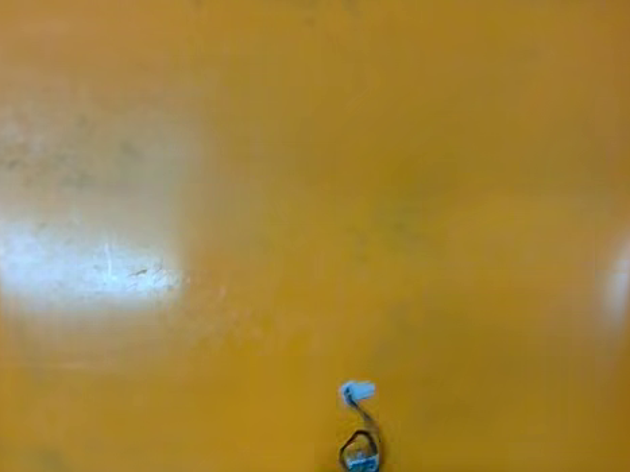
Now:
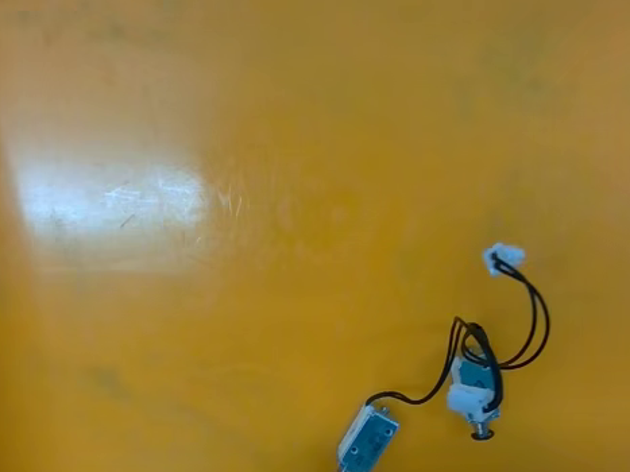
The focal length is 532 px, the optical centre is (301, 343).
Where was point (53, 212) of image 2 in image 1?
[18, 316]
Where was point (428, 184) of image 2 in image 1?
[331, 312]
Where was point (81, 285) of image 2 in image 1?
[37, 377]
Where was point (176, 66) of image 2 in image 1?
[129, 208]
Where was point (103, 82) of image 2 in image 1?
[69, 217]
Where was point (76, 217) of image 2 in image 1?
[37, 322]
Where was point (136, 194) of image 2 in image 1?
[89, 306]
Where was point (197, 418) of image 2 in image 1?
out of view
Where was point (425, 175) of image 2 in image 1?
[329, 305]
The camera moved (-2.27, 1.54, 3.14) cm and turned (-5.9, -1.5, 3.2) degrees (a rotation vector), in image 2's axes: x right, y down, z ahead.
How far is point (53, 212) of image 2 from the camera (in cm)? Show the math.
Match in image 1: (18, 316)
Lens distortion: small
Without the rotation = (18, 316) rotated by (5.9, 1.5, -3.2) degrees = (31, 277)
Parallax in y = 277 − 212 = 65 px
Pixels from centre = 277 − 343 = -66 px
Depth = (focal length × move down − pixels from centre × move ahead) ÷ parallax = (532 × 1.54 − (-66) × 3.14) ÷ 65 = (819.28 − (-207.24)) ÷ 65 = 1026.52 ÷ 65 = 15.8 cm
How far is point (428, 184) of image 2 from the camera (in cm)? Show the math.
Match in image 1: (331, 312)
Lens distortion: small
Without the rotation = (331, 312) rotated by (5.9, 1.5, -3.2) degrees = (342, 254)
Parallax in x = 342 − 428 = -86 px
Pixels from centre = 342 − 301 = 41 px
Depth = (focal length × move right − pixels from centre × move ahead) ÷ parallax = (532 × (-2.27) − 41 × 3.14) ÷ (-86) = (-1207.64 − 128.74) ÷ (-86) = -1336.38 ÷ (-86) = 15.5 cm
